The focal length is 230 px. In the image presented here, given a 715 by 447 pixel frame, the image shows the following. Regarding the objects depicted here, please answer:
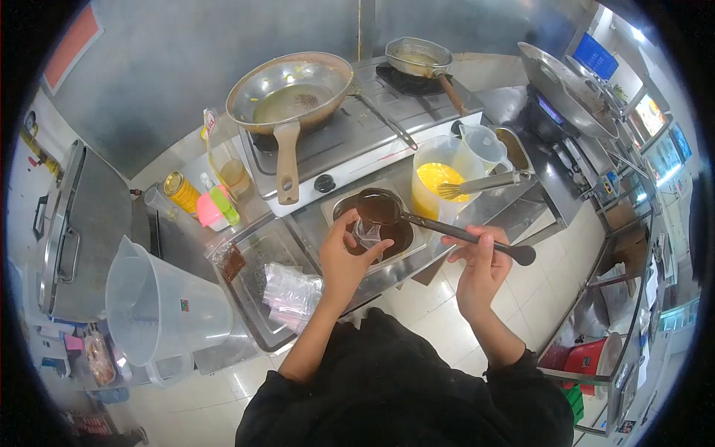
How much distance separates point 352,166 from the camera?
527 mm

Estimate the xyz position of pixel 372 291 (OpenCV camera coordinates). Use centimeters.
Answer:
(3.4, 14.2, 51.4)

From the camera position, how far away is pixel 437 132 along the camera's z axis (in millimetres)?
573

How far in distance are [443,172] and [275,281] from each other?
0.459m

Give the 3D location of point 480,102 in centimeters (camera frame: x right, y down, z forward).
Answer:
(39.9, -41.5, 58.2)

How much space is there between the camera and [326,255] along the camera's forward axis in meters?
0.322

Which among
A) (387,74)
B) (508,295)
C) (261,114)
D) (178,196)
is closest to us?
(178,196)

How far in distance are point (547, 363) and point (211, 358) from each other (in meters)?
1.999

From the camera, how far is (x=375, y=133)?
51.2 cm

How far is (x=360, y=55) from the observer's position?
75.8 cm

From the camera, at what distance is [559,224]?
0.597m

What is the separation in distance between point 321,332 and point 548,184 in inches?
35.86

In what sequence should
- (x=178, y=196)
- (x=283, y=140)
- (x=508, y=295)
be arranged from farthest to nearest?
(x=508, y=295) > (x=178, y=196) > (x=283, y=140)

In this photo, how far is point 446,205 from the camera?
39.6 cm

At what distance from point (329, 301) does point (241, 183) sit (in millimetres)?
443

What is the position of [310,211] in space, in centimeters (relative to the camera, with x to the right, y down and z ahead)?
(-12.6, -4.8, 61.0)

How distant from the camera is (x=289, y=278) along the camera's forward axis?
1.593 feet

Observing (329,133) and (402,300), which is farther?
(402,300)

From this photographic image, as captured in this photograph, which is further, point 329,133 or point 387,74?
point 387,74

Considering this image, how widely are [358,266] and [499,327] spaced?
0.220 m

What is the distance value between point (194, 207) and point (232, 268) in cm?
21.8

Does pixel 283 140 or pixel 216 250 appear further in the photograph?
pixel 216 250

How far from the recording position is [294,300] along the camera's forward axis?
1.545 ft
